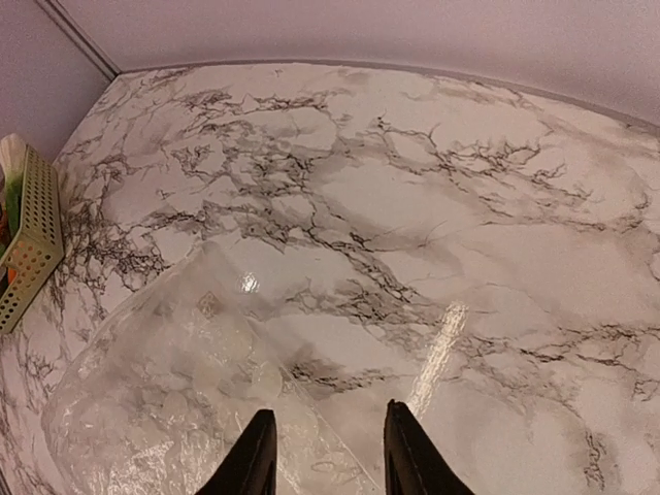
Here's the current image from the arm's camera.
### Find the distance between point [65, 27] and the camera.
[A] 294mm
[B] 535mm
[B] 535mm

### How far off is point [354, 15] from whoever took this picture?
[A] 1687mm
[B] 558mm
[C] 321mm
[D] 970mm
[C] 321mm

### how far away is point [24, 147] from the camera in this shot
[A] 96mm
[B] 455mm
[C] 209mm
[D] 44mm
[B] 455mm

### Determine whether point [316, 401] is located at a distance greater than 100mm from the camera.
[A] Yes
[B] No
[A] Yes

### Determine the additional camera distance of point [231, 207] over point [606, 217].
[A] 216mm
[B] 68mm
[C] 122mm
[C] 122mm

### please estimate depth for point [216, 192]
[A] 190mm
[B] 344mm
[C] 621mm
[B] 344mm

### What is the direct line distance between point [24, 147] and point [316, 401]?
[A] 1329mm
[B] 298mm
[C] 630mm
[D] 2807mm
[C] 630mm

